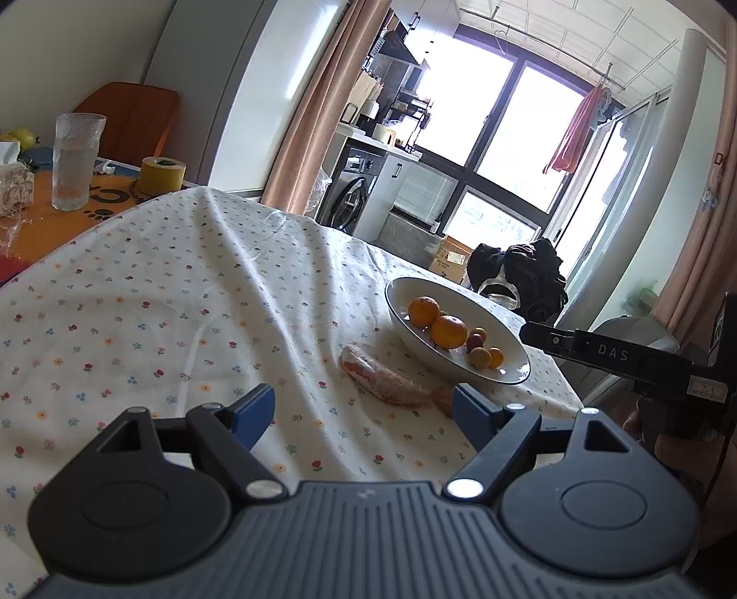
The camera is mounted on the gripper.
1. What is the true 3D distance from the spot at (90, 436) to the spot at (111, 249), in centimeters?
About 23 centimeters
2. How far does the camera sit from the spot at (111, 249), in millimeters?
About 294 millimeters
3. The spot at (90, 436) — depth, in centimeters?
About 14 centimeters
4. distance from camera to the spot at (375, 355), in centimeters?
About 35 centimeters
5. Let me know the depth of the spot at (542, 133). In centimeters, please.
About 229 centimeters
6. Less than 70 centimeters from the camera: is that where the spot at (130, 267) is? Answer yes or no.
Yes
